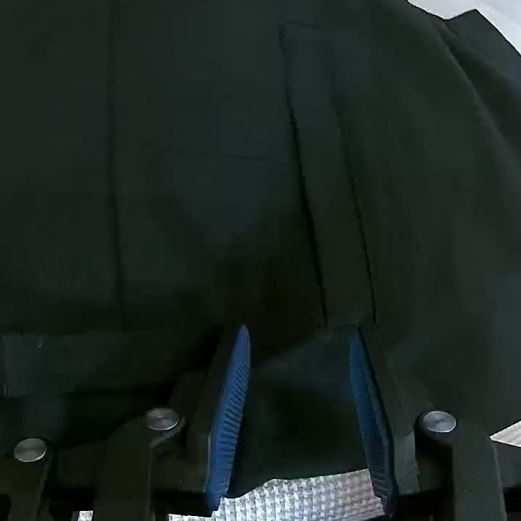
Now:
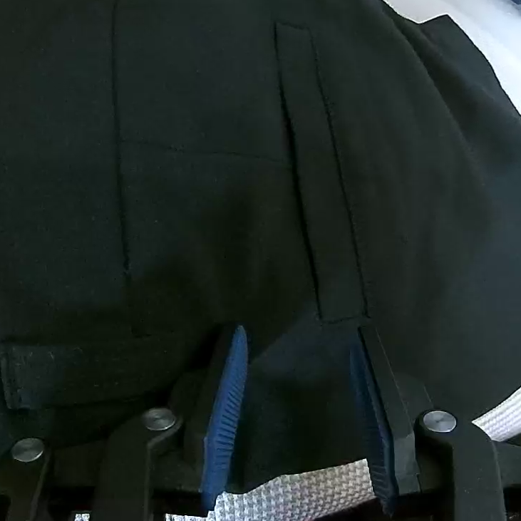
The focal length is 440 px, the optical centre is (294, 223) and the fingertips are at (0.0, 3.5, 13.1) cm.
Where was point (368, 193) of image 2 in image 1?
[378, 194]
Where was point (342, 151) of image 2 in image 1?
[353, 152]
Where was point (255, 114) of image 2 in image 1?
[259, 115]
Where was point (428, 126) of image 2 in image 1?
[450, 125]
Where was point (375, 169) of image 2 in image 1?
[387, 170]
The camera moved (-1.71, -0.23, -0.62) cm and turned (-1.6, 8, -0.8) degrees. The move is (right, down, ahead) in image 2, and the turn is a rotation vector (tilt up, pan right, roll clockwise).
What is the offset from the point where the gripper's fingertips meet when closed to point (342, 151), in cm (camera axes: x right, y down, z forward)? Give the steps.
Match in image 1: (353, 152)
Lens distortion: small
Corrected for the turn = (353, 152) rotated by (1.6, -8, 0.8) degrees = (292, 140)
Shift in x = 292 - 342 = -50 px
Pixels from centre = 292 - 294 = -2 px
Depth = (focal length * move right - pixels from centre * move ahead) / shift = (440 * (-1.71) - (-2) * (-0.62)) / (-50) = (-752.4 - 1.24) / (-50) = -753.64 / (-50) = 15.1 cm
Right of the camera = (x - centre x) * depth / focal length = (342 - 294) * 15.1 / 440 = 1.6 cm
Down from the camera = (y - centre y) * depth / focal length = (151 - 223) * 15.1 / 440 = -2.5 cm
Offset = (right, down, depth) - fingertips = (1.6, -2.5, 15.1) - (0.0, 3.5, 13.1) = (1.6, -6.0, 2.0) cm
Between the fingers? no
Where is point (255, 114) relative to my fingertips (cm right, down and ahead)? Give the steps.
Match in image 1: (259, 115)
Lens distortion: small
Corrected for the turn = (259, 115) rotated by (1.6, -8, 0.8) degrees = (197, 98)
Shift in x = 197 - 255 = -58 px
Pixels from centre = 197 - 294 = -97 px
Depth = (focal length * move right - pixels from centre * move ahead) / shift = (440 * (-1.71) - (-97) * (-0.62)) / (-58) = (-752.4 - 60.14) / (-58) = -812.54 / (-58) = 14.0 cm
Right of the camera = (x - centre x) * depth / focal length = (255 - 294) * 14.0 / 440 = -1.2 cm
Down from the camera = (y - centre y) * depth / focal length = (114 - 223) * 14.0 / 440 = -3.5 cm
Offset = (right, down, depth) - fingertips = (-1.2, -3.5, 14.0) - (0.0, 3.5, 13.1) = (-1.2, -7.0, 0.9) cm
Between the fingers? no
